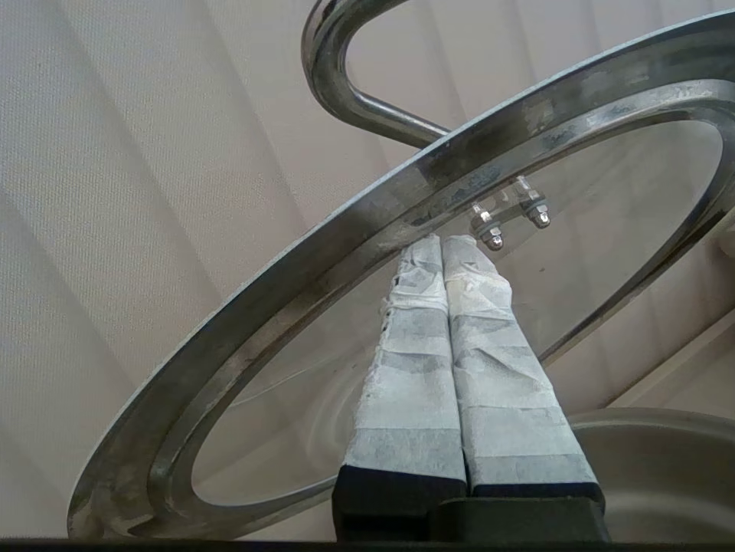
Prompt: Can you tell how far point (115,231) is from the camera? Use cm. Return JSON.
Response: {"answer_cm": 28.6}

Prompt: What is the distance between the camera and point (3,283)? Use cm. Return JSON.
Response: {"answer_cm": 27.3}

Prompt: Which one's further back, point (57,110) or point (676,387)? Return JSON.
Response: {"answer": "point (676,387)"}

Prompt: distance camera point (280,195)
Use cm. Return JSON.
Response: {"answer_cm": 31.4}

